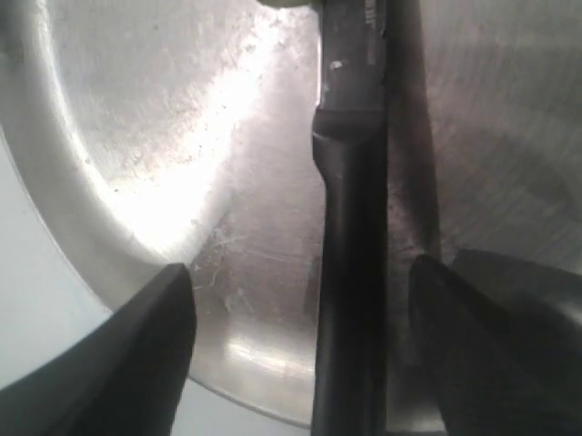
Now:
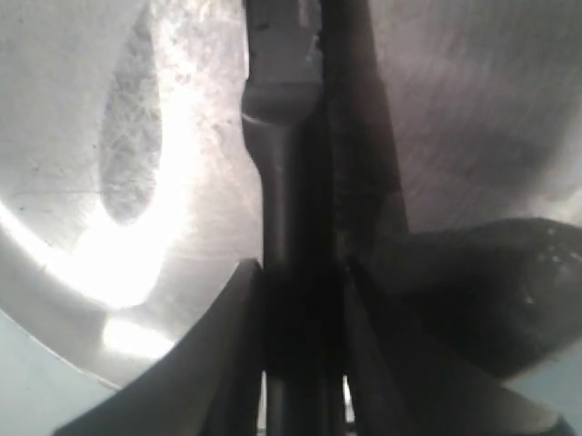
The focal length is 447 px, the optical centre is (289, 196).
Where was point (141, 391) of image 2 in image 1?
on the gripper
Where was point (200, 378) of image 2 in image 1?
on the gripper
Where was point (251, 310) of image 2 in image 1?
on the gripper
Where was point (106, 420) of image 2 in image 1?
on the gripper
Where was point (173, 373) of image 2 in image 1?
on the gripper
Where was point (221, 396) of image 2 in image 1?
on the gripper
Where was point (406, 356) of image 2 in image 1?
on the gripper
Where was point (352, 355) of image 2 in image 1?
on the gripper
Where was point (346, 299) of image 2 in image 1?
on the gripper
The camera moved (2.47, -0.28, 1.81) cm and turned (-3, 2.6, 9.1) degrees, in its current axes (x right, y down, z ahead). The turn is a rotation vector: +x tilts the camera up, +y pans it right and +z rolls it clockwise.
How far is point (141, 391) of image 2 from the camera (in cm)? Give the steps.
In image 1: it moves with the camera, so can't triangulate
Estimated depth ≈ 6.8 cm
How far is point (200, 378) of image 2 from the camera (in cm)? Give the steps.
In image 1: it moves with the camera, so can't triangulate
Estimated depth ≈ 7.1 cm
